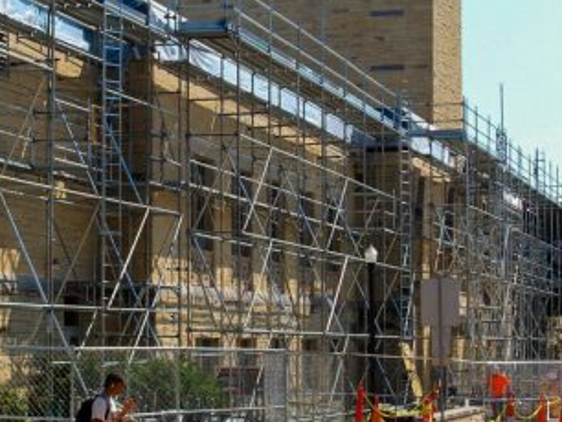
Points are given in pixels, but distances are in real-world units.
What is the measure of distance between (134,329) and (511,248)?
26303 millimetres

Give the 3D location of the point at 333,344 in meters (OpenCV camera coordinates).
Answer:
(1.26, 3.20, 41.02)

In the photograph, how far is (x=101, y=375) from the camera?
22.5 meters

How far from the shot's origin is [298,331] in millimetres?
37396

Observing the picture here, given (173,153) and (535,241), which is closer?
(173,153)

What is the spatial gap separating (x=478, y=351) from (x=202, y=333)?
16691 mm

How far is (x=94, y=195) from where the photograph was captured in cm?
2976

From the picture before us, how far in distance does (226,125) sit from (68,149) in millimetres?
8288

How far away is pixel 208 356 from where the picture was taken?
24492 mm

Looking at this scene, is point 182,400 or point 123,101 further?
point 123,101

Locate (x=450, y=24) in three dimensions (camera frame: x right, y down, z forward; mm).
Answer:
(5564, -6117, 56193)

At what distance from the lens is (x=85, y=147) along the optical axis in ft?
103

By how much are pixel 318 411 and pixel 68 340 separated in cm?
483

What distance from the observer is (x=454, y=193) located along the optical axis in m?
52.3

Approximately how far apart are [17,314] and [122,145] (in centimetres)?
596

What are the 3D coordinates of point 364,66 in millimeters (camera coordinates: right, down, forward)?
(2645, -4575, 54169)

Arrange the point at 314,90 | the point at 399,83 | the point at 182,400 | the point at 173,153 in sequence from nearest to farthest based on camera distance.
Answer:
the point at 182,400, the point at 173,153, the point at 314,90, the point at 399,83

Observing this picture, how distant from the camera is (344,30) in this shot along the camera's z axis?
53976 mm

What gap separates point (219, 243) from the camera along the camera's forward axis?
35.8m

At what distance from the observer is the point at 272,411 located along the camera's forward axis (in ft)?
82.4

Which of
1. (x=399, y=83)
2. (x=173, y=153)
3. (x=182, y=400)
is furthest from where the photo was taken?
(x=399, y=83)

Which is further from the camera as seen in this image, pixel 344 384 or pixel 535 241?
pixel 535 241

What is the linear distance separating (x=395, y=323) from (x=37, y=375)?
22769 millimetres
